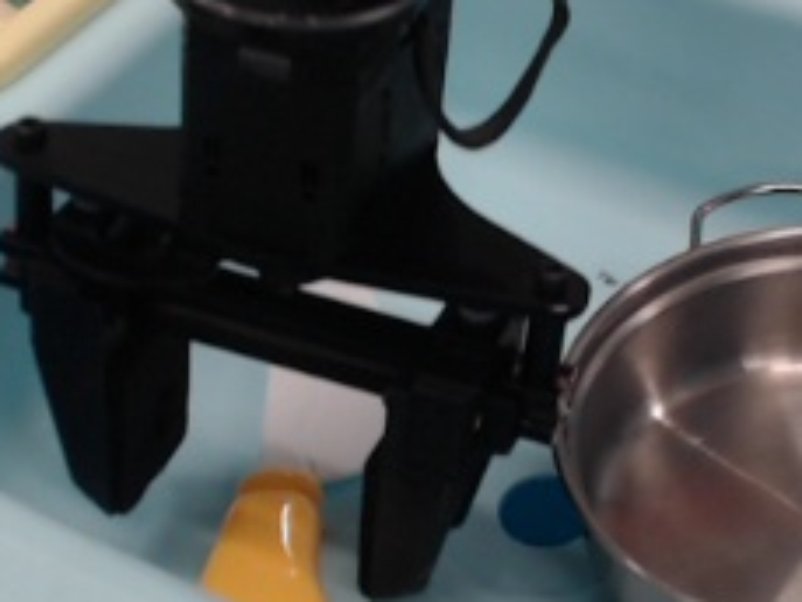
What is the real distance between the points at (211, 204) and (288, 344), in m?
0.031
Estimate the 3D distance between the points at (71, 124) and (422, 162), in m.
0.059
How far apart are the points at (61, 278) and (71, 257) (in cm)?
0.4
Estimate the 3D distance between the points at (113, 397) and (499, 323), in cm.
7.0
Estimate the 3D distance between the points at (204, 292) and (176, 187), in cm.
1.9
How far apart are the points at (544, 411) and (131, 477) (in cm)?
8.5
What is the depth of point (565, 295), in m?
0.334
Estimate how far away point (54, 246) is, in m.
0.354
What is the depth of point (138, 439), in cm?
38.1
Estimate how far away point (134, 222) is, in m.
0.362
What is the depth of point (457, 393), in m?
0.337
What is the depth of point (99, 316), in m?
0.352
